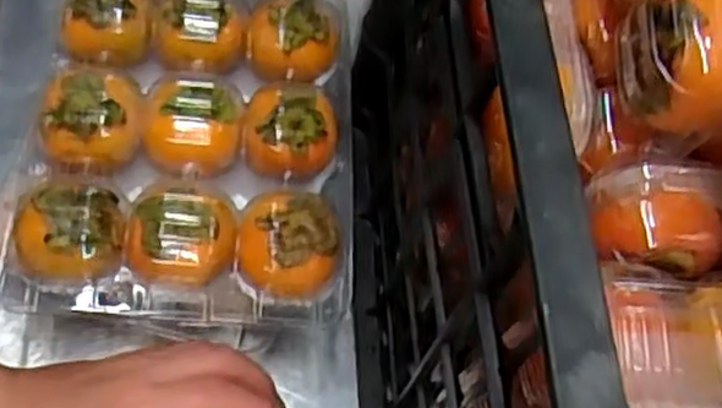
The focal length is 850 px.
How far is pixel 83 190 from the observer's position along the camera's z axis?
1.356 ft

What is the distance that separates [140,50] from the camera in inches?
19.22

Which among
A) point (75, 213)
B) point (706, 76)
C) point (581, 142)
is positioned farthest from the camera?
point (75, 213)

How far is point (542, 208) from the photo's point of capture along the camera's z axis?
234 mm

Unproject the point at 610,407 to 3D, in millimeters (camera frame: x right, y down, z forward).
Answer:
(59, 48, 207)

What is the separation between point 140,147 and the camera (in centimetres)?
46.1

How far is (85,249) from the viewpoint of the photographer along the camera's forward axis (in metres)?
0.41

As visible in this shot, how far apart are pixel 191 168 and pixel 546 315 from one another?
0.908 ft

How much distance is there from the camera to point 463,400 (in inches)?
13.44

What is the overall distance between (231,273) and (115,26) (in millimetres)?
159

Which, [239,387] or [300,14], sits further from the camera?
[300,14]

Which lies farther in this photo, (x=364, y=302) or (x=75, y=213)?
(x=364, y=302)

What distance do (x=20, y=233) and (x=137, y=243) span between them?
0.187 feet

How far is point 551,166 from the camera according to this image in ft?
0.79

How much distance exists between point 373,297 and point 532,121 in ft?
0.96

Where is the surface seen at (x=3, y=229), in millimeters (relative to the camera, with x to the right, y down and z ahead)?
(-191, 14, 450)

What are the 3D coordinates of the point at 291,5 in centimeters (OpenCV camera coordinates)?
(-4.1, -11.8, 50.3)

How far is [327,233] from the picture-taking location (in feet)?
1.43

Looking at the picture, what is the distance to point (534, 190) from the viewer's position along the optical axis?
237 millimetres

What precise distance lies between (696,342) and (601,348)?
0.317 ft

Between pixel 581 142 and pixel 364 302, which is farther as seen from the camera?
pixel 364 302

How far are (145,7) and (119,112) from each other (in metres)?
0.08

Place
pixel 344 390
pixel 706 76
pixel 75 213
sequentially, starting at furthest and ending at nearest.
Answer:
pixel 344 390 > pixel 75 213 > pixel 706 76
